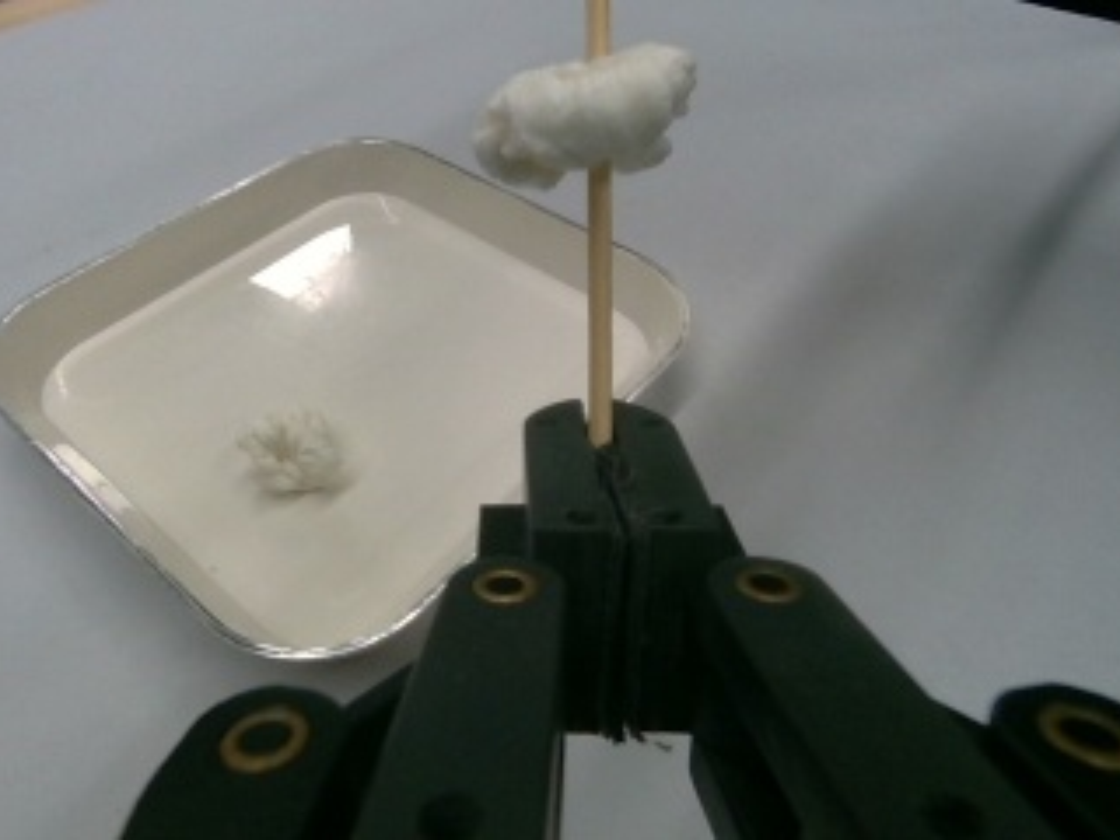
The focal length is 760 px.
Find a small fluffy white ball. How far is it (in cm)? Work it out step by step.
Pixel: (288, 446)
Endpoints: (255, 468), (334, 438)
Size in pixels = √((334 − 255)² + (468 − 438)²) = 85 px
True size ≈ 2.0 cm
Depth = focal length × true size / size in pixels = 760 × 2.0 / 85 = 17.9 cm
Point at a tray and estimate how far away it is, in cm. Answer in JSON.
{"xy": [358, 292], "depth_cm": 23.8}
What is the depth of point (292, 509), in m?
0.19
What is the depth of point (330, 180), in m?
0.27
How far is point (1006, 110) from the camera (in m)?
0.32
